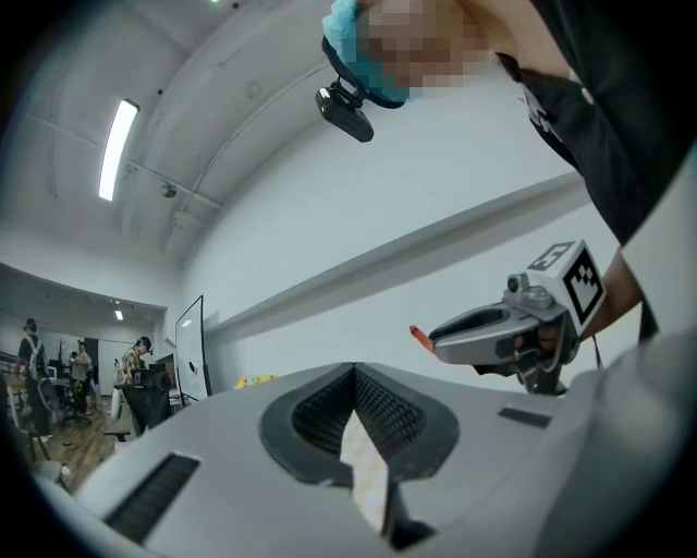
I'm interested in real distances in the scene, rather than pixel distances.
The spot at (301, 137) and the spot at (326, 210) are 1.1 meters apart.
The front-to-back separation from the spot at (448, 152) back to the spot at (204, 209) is 1.0 meters.
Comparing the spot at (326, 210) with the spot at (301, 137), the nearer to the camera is the spot at (326, 210).
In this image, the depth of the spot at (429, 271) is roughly 0.7 meters.
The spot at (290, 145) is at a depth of 1.3 meters.
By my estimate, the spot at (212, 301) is 1.3 meters from the camera.
